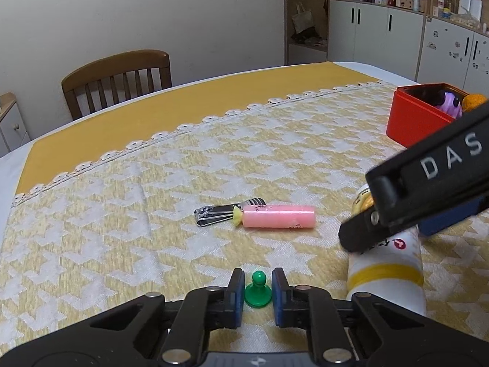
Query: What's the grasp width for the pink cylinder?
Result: 16 millimetres.
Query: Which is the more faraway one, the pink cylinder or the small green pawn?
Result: The pink cylinder.
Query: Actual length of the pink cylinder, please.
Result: 53 millimetres.
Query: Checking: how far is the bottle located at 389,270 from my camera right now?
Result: 121 millimetres.
